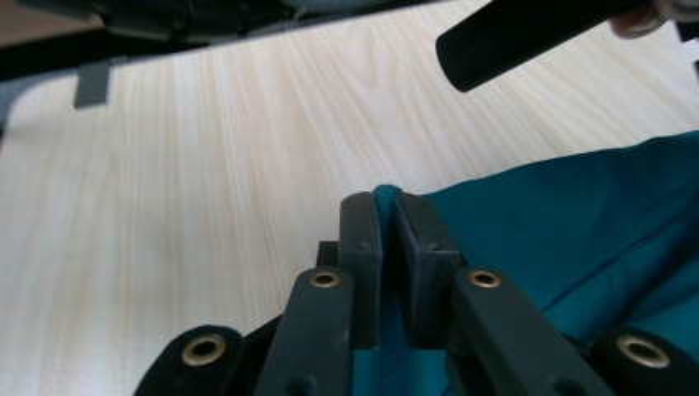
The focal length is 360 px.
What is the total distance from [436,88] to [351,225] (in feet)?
0.606

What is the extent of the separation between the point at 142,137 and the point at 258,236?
10.8cm

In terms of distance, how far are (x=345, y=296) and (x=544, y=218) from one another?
0.160 metres

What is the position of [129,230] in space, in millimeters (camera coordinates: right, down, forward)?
(-117, 17, 189)

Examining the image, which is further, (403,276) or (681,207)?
(681,207)

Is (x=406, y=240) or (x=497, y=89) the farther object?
(x=497, y=89)

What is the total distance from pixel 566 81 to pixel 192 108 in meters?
0.254

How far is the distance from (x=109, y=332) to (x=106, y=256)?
40 mm

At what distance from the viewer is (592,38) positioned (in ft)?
0.886

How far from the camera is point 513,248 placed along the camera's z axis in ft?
0.592

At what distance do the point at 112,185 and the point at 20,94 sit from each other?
0.413 feet

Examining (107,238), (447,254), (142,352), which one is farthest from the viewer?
(107,238)

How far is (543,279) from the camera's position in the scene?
0.569ft

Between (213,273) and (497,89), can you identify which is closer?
(213,273)

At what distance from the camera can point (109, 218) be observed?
193 millimetres

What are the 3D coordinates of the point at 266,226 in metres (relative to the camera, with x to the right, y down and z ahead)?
(-0.043, 0.015, 0.189)

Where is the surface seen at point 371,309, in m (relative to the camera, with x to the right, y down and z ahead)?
(0.005, 0.024, 0.079)

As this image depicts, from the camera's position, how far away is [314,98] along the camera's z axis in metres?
0.240

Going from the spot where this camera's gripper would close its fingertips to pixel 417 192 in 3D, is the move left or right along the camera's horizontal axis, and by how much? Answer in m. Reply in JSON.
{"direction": "right", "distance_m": 0.029}

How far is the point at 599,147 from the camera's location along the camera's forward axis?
0.213m

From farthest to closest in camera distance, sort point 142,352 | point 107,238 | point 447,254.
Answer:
point 107,238 > point 142,352 > point 447,254

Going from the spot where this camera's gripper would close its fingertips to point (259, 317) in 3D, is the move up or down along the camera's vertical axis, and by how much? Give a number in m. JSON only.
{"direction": "down", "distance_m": 0.048}

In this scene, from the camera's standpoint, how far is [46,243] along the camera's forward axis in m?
0.186

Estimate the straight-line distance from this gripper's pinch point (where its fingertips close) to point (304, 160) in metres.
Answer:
0.109

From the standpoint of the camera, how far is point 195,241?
7.28 inches

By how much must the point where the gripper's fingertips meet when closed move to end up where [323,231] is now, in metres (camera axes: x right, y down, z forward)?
(-0.022, 0.011, 0.074)

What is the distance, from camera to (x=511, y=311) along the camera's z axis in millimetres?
61
